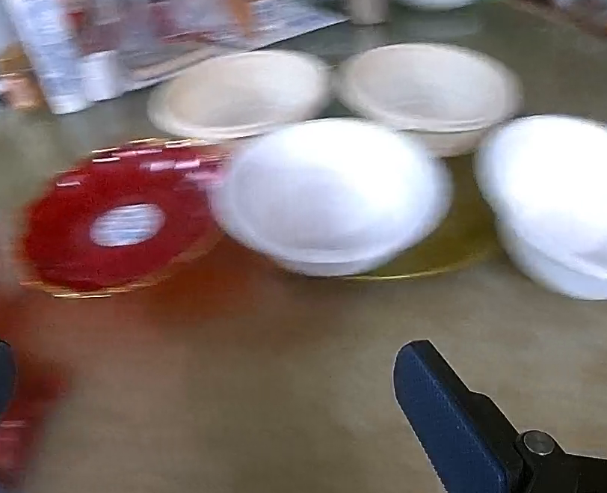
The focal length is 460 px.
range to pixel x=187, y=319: 0.29 m.
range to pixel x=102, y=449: 0.23 m.
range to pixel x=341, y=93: 0.44 m.
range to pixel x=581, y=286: 0.22 m.
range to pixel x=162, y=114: 0.34 m.
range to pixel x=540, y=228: 0.29 m.
